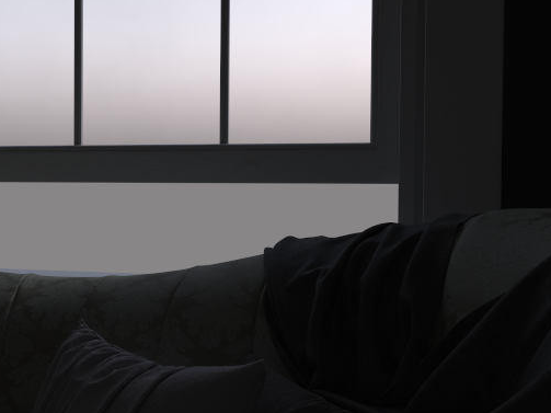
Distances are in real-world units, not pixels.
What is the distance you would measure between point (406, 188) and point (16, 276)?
0.97 m

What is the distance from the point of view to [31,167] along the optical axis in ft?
8.90

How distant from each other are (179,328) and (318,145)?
2.49 feet

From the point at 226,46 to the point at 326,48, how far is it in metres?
0.27

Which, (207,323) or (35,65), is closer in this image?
(207,323)

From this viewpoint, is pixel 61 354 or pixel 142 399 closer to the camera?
pixel 142 399

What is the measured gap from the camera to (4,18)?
9.03 ft

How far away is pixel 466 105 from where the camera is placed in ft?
7.82

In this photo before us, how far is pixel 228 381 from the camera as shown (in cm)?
160

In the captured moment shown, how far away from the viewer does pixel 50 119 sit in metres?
2.73

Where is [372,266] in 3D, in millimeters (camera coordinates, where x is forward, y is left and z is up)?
(1823, -178, -112)

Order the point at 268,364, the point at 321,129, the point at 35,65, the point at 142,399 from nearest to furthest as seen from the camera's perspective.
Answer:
the point at 142,399
the point at 268,364
the point at 321,129
the point at 35,65

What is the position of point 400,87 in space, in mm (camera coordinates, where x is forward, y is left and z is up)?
(2444, -304, 293)

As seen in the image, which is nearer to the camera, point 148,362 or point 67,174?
point 148,362

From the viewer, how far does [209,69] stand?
2.63 meters

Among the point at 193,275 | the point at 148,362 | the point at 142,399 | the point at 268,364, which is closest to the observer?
the point at 142,399

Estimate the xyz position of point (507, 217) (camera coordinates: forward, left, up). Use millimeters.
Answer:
(1769, -406, -20)

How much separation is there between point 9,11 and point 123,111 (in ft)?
1.51

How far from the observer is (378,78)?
251 centimetres

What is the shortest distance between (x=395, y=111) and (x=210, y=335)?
860 millimetres

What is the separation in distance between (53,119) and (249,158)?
1.95 feet

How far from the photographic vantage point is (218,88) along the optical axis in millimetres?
2622

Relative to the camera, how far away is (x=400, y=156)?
8.03 ft
